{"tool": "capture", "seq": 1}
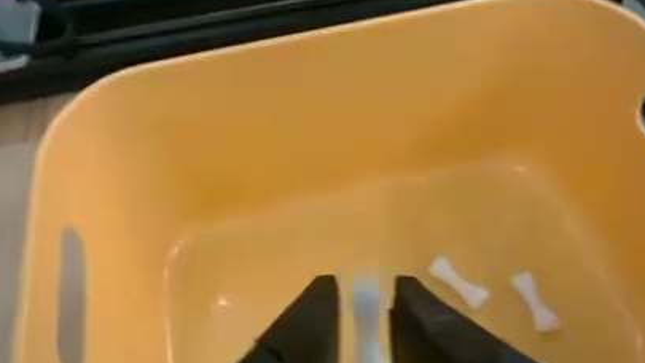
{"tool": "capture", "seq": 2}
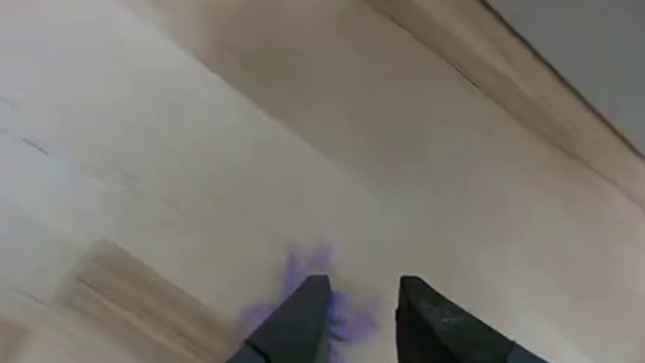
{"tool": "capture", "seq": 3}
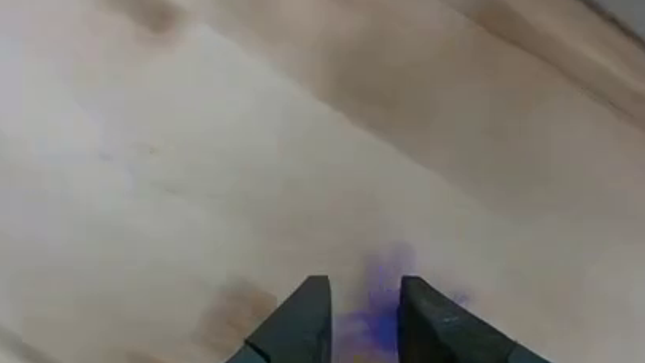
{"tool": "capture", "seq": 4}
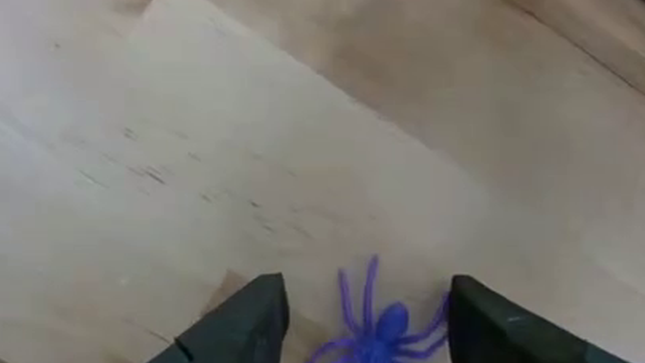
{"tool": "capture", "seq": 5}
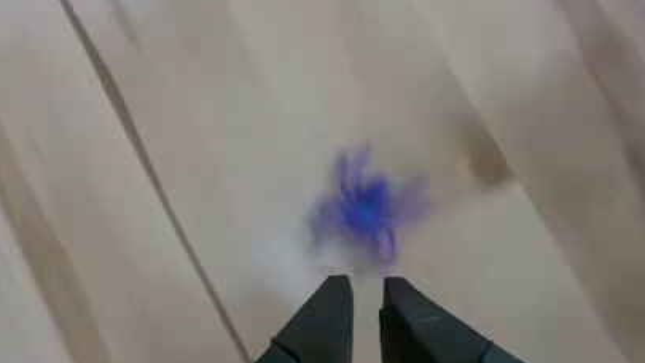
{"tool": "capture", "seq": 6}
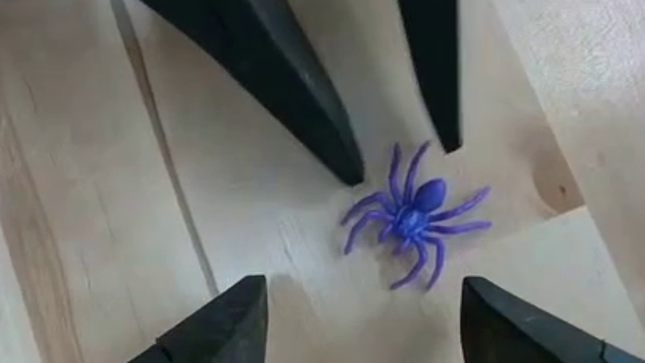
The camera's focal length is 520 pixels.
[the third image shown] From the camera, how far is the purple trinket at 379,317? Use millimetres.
Approximately 117 mm.
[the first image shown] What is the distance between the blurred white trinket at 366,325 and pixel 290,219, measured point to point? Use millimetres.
I get 59 mm.
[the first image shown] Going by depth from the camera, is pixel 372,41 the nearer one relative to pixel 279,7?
yep
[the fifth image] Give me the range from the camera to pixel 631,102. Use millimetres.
136 mm.
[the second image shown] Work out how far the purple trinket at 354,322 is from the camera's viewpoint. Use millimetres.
Depth: 122 mm.
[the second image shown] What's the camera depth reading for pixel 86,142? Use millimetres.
Approximately 115 mm.
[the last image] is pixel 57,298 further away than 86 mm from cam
yep
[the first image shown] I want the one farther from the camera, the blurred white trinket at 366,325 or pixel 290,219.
Farther: pixel 290,219
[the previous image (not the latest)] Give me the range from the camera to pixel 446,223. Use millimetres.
Estimated at 136 mm.
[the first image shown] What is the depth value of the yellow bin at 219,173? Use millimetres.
It's 214 mm away.
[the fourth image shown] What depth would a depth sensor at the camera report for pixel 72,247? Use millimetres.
Estimated at 103 mm.
